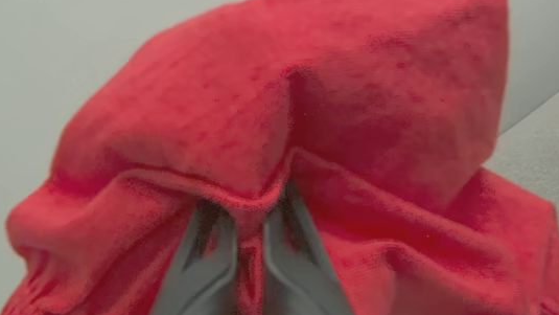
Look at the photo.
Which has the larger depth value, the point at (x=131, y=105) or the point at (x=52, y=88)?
the point at (x=52, y=88)

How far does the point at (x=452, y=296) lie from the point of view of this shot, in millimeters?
approximately 98 millimetres

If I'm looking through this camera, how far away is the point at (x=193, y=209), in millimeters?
approximately 91 millimetres

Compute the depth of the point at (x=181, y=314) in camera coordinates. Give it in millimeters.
approximately 72 millimetres

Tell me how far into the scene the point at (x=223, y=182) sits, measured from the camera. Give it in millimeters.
approximately 88 millimetres

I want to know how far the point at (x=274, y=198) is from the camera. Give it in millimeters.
approximately 90 millimetres

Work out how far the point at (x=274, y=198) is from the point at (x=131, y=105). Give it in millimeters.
approximately 32 millimetres

